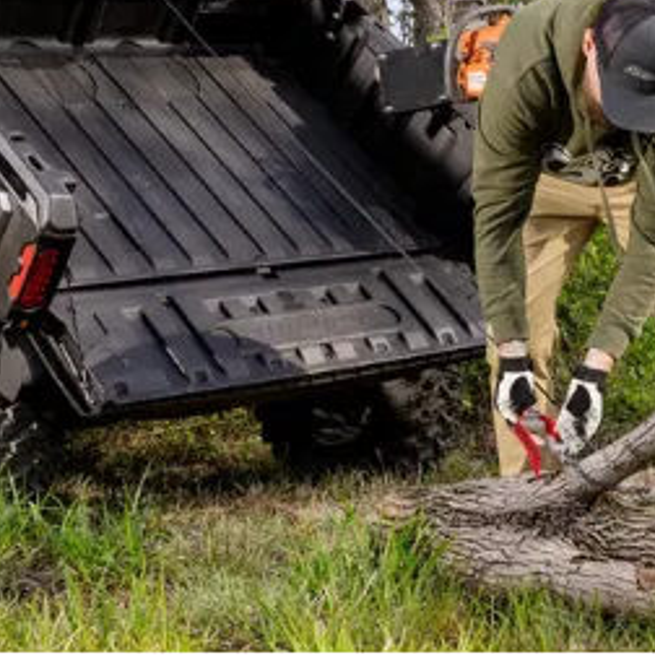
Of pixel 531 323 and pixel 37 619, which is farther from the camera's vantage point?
pixel 531 323

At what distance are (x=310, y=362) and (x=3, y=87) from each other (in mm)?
1150

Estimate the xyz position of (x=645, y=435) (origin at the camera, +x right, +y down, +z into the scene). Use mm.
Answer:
(608, 203, 3388)

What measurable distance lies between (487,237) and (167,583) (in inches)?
41.3

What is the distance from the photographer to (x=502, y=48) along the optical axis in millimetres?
3920

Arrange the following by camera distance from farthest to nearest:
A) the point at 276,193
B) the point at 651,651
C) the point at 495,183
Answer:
the point at 276,193 → the point at 495,183 → the point at 651,651

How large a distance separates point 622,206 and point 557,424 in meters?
0.83

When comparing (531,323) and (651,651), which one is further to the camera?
(531,323)

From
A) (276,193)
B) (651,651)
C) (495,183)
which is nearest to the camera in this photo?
(651,651)

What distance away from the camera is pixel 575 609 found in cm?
342

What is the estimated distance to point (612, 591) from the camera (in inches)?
134

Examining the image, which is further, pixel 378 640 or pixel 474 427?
pixel 474 427

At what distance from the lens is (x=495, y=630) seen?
11.3 feet

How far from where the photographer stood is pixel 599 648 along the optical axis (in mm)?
3302

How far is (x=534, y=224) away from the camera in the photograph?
14.3 feet

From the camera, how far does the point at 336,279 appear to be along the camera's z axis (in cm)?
463

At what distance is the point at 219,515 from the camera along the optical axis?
171 inches

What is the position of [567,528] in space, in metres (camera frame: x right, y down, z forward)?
(0.47, 0.39, 3.51)

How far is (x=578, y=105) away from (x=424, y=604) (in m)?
1.09

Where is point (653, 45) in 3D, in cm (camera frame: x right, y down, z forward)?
(62, -53, 327)

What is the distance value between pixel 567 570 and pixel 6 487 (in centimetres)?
132

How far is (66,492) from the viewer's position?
4.34m

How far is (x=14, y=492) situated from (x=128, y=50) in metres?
1.54
